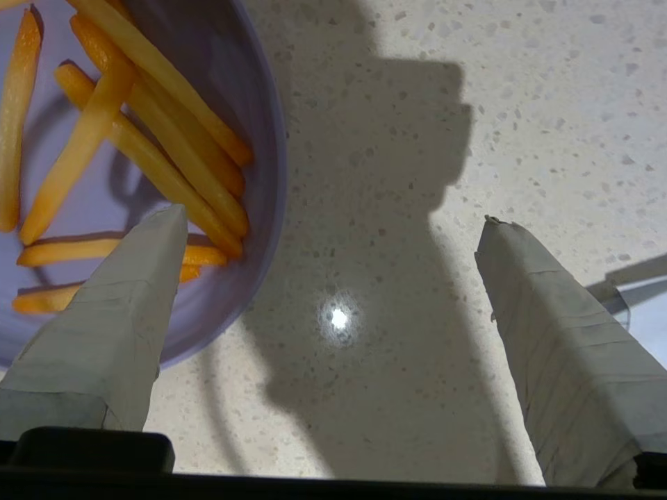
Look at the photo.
Question: Depth of the spot at pixel (x=326, y=291) from the viewer? Measure in millimetres.
Answer: about 206 millimeters

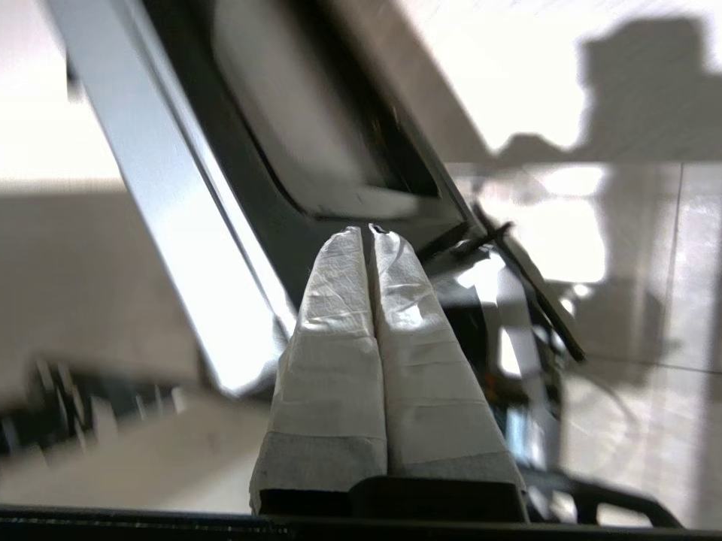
Question: Depth of the spot at pixel (x=465, y=158) from the viewer? Measure in millimetres.
Answer: about 370 millimeters

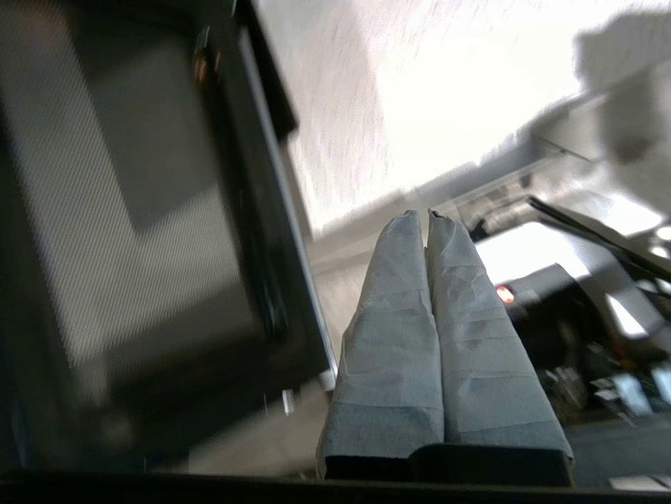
Question: Depth of the spot at pixel (x=339, y=68) from the viewer? Measure in millimetres.
Answer: about 401 millimeters

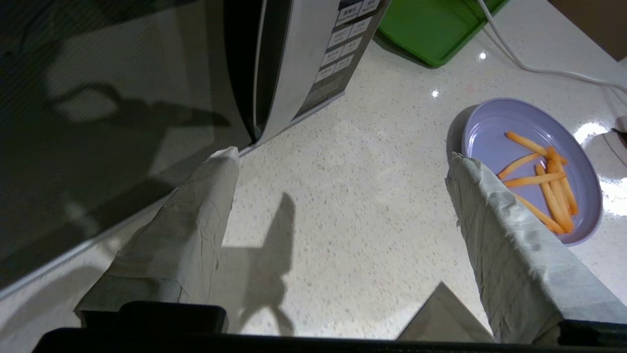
Question: Depth of the spot at pixel (x=610, y=209) from the viewer? Measure in millimetres.
Answer: about 419 millimeters

